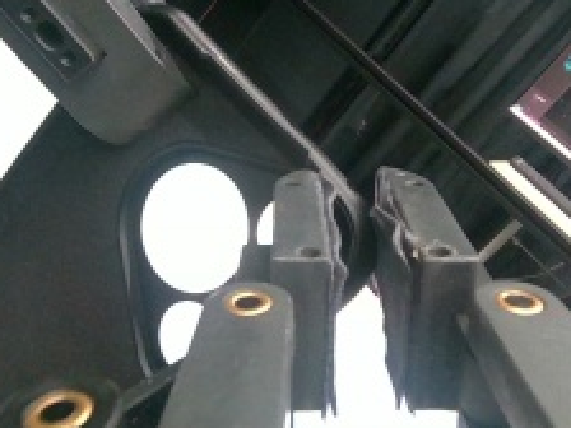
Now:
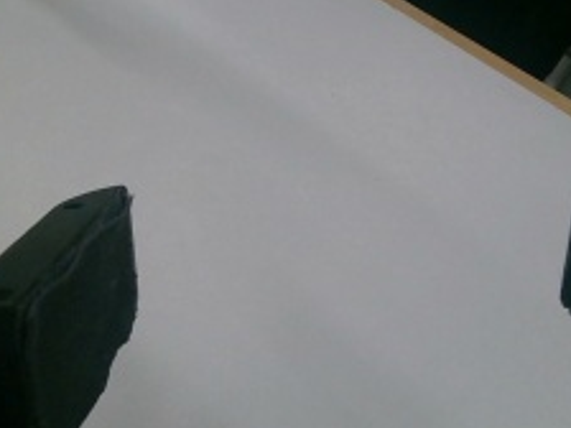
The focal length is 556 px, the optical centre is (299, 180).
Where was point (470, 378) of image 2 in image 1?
out of view
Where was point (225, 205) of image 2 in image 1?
out of view
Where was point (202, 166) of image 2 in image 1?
out of view
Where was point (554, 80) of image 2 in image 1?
hidden
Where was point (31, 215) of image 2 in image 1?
out of view
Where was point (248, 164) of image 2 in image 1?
out of view
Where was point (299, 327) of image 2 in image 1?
out of view
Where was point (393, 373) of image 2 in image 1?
out of view
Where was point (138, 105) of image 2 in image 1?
out of view
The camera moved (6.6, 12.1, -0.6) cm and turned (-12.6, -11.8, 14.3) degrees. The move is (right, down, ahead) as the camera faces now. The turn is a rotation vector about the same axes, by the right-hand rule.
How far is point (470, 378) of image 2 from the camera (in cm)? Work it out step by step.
Same point in image 1: out of view, so can't triangulate
Depth ≈ 19.8 cm
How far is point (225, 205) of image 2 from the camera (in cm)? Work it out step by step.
Same point in image 1: out of view, so can't triangulate
Depth ≈ 22.4 cm
